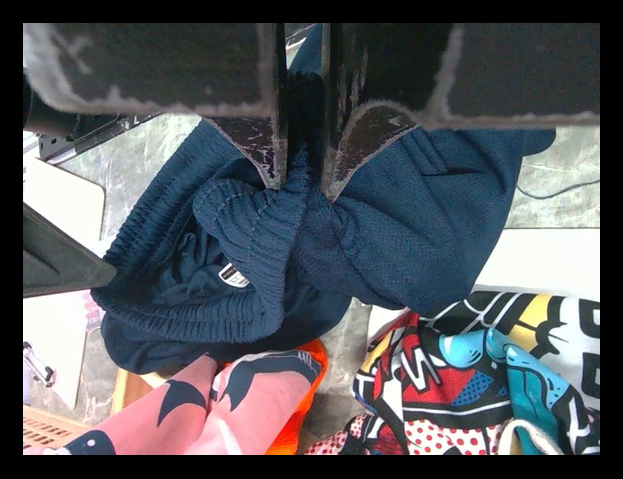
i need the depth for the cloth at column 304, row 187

12.5 cm

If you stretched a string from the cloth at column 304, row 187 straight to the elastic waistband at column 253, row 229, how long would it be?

3.7 cm

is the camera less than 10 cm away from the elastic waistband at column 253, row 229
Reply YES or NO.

NO

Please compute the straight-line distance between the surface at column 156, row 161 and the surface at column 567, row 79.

41.2 cm

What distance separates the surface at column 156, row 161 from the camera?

39.6 cm

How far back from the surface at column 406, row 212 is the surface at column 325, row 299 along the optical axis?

8.2 cm

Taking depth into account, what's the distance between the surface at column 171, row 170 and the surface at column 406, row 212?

13.7 cm

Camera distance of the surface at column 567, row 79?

3.4 cm

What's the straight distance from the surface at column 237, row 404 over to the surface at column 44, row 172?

51.0 cm

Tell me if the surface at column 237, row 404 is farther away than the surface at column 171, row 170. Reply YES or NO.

NO

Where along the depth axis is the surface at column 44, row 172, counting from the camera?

52.3 cm

